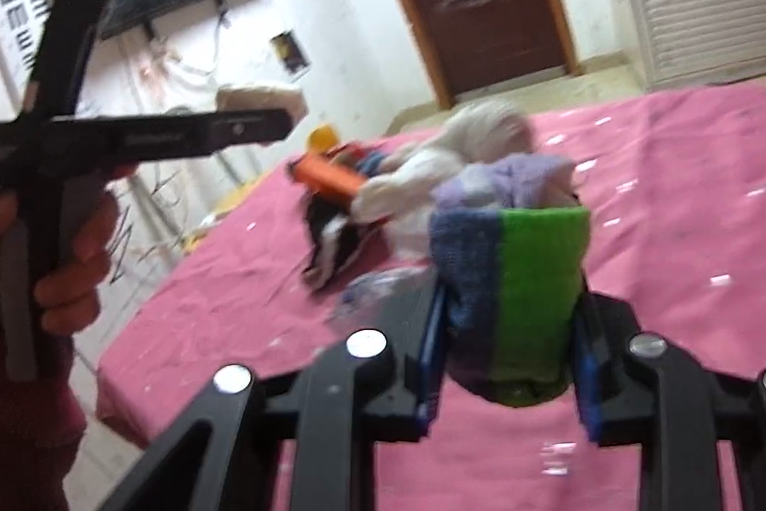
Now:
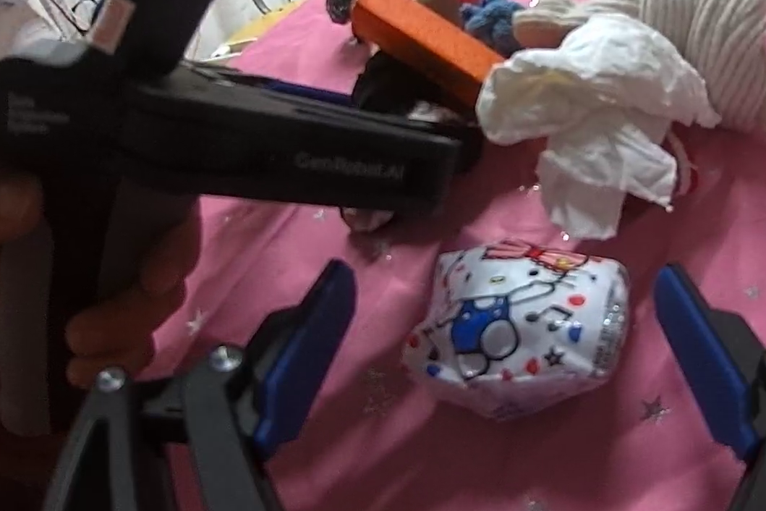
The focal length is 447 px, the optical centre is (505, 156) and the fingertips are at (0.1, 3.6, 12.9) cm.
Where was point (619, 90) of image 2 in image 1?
[418, 187]
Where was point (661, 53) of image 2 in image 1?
[445, 165]
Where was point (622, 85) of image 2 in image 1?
[419, 185]
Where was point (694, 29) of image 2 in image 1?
[471, 145]
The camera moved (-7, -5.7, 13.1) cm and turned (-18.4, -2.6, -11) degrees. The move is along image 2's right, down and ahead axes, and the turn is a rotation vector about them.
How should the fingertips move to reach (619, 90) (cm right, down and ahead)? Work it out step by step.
Same point in image 1: (418, 187)
Lens distortion: small
Without the rotation = (418, 187) rotated by (18.4, 2.6, 11) degrees = (446, 26)
Disparity in x = 446 − 619 = -173 px
Pixels from centre = 446 − 505 = -59 px
Depth = (focal length × move right − pixels from centre × move ahead) ÷ disparity = (447 × (-7) − (-59) × 13.1) ÷ (-173) = (-3129 − (-772.9)) ÷ (-173) = -2356.1 ÷ (-173) = 13.6 cm
Right of the camera ≈ 3.6 cm
Down from the camera ≈ -2.1 cm
From the fingertips = (right, down, depth) − fingertips = (3.6, -2.1, 13.6) − (0.1, 3.6, 12.9) = (3.5, -5.7, 0.7) cm
Between the fingers? no
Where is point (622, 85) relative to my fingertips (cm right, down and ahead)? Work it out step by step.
Same point in image 1: (419, 185)
Lens distortion: small
Without the rotation = (419, 185) rotated by (18.4, 2.6, 11) degrees = (447, 24)
Disparity in x = 447 − 622 = -175 px
Pixels from centre = 447 − 505 = -58 px
Depth = (focal length × move right − pixels from centre × move ahead) ÷ disparity = (447 × (-7) − (-58) × 13.1) ÷ (-175) = (-3129 − (-759.8)) ÷ (-175) = -2369.2 ÷ (-175) = 13.5 cm
Right of the camera ≈ 3.7 cm
Down from the camera ≈ -2.2 cm
From the fingertips = (right, down, depth) − fingertips = (3.7, -2.2, 13.5) − (0.1, 3.6, 12.9) = (3.6, -5.8, 0.6) cm
Between the fingers? no
